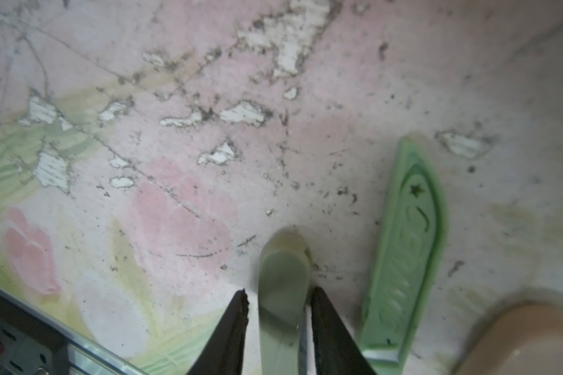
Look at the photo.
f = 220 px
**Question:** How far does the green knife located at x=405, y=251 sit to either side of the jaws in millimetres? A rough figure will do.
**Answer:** The left/right displacement of the green knife located at x=405, y=251 relative to the tool tip is 44 millimeters right.

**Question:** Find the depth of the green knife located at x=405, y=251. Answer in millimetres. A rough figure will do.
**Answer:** The estimated depth of the green knife located at x=405, y=251 from the camera is 74 millimeters.

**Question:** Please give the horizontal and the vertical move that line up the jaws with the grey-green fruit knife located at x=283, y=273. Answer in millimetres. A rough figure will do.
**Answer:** The planar move that aligns the end effector with the grey-green fruit knife located at x=283, y=273 is 2 millimeters right and 20 millimeters up.

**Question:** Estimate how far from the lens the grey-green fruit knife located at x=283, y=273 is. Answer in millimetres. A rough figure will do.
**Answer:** The depth of the grey-green fruit knife located at x=283, y=273 is 84 millimeters.

